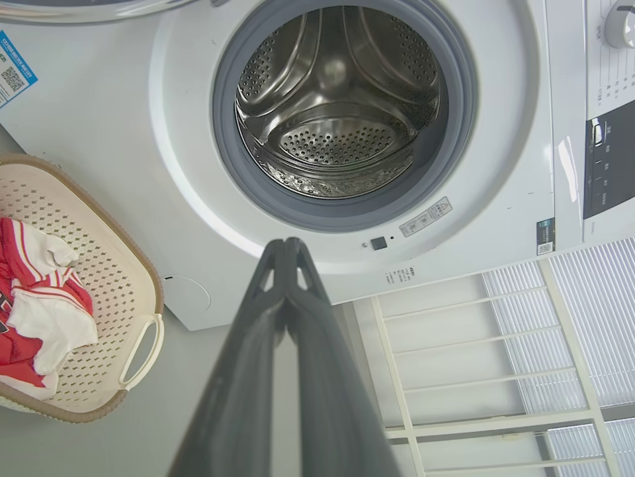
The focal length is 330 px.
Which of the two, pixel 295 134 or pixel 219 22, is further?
pixel 295 134

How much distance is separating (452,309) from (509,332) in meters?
0.292

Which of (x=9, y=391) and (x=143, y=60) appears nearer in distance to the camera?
(x=9, y=391)

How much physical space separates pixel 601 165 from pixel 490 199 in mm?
144

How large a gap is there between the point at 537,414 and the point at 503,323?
0.430m

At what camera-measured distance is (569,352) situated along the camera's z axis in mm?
1610

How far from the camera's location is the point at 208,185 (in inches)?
19.59

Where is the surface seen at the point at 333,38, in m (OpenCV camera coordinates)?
(0.034, -0.433, 0.691)

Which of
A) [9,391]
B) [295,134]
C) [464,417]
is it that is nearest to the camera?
[9,391]

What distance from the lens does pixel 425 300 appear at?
6.539 feet

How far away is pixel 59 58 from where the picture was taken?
377mm

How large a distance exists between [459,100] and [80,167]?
54.9cm

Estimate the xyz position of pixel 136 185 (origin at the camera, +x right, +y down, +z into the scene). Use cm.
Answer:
(-28.3, -8.2, 48.4)

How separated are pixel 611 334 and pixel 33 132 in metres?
2.168

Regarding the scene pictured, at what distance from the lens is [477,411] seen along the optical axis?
5.652 ft

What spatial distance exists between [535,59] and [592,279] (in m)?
1.635

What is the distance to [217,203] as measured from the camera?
0.515 metres

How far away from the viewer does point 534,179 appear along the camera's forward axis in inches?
17.78

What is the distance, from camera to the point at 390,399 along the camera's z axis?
1.979 metres

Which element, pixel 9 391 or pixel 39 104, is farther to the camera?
pixel 39 104

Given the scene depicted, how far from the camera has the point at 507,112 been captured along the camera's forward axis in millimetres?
413

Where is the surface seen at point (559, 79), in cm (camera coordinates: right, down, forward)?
(27.8, -18.3, 38.0)

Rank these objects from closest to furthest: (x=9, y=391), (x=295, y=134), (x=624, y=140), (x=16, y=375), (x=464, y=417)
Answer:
(x=9, y=391), (x=16, y=375), (x=624, y=140), (x=295, y=134), (x=464, y=417)
